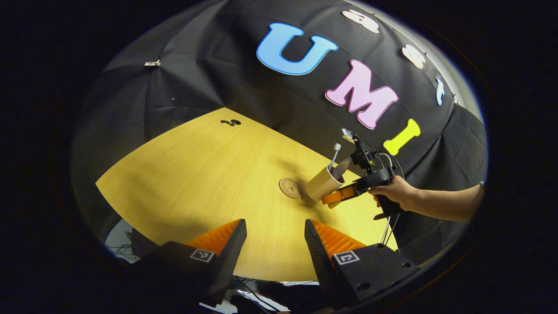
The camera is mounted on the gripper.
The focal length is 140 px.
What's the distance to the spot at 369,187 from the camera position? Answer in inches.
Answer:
10.3
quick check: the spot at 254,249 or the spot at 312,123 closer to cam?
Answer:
spot at 254,249
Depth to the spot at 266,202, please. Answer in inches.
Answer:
13.2
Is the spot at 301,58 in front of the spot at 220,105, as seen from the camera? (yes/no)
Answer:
Yes
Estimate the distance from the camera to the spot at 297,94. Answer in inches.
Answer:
23.3
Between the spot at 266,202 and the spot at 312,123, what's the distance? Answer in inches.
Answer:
21.2
